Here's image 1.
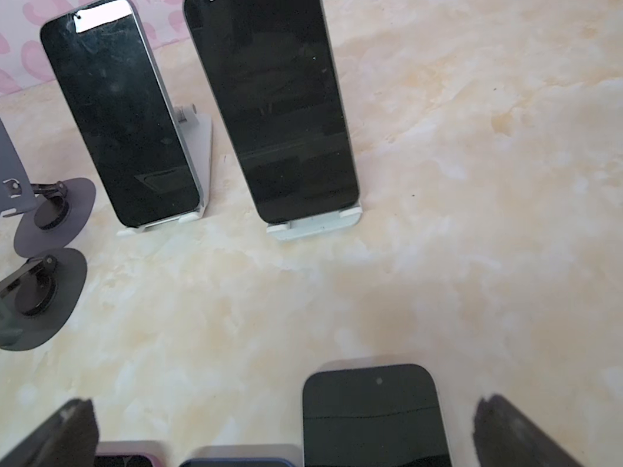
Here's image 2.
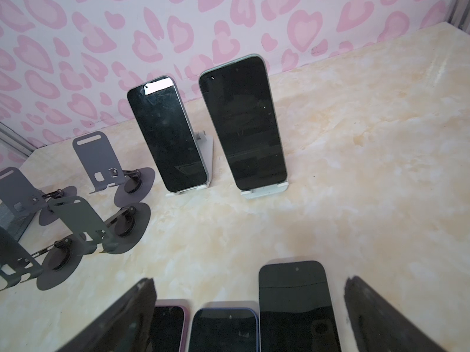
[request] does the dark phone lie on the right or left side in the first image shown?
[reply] left
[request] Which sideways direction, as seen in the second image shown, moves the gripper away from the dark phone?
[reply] right
